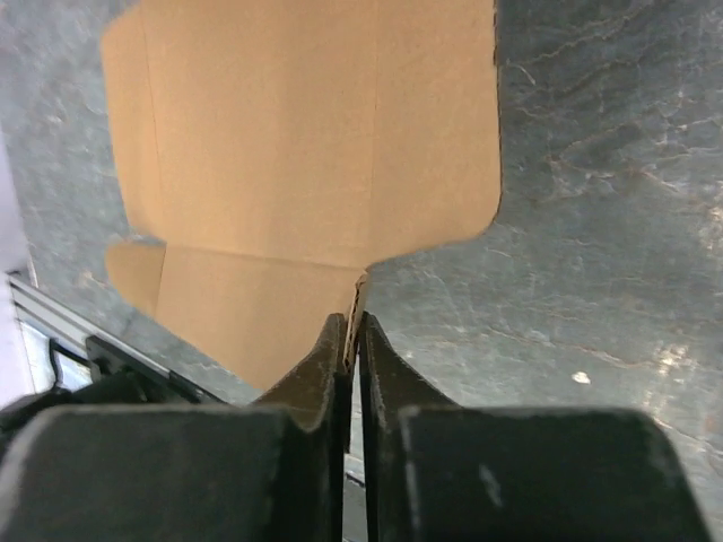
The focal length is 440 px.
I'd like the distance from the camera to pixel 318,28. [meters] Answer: 0.244 meters
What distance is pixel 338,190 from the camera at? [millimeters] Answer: 268 millimeters
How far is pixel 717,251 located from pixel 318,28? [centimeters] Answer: 22.2 centimeters
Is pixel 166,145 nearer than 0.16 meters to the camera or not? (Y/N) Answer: N
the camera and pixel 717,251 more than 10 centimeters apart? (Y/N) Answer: Y
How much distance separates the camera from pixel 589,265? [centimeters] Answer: 20.8 centimeters
